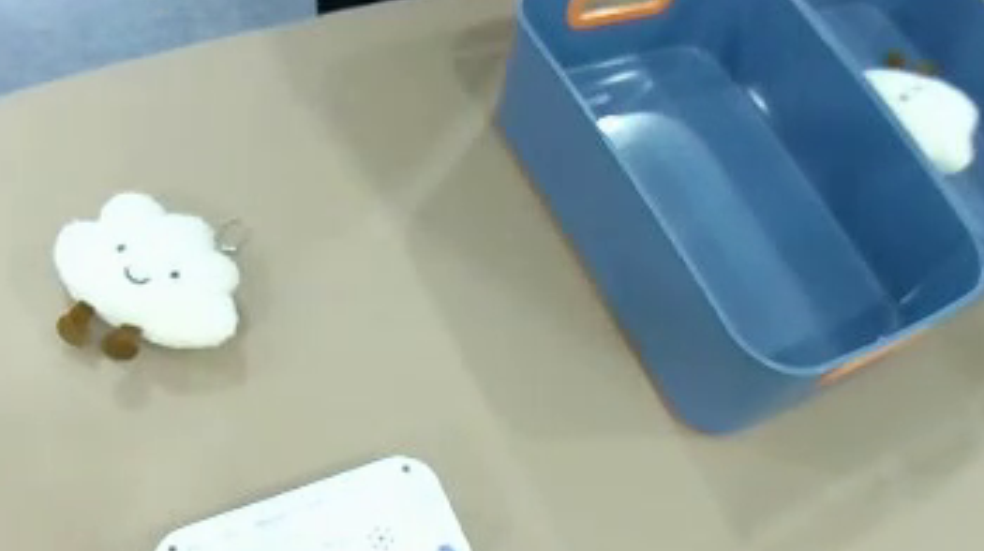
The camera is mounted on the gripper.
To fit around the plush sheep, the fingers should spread 9.0 cm.
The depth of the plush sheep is 49.7 cm.
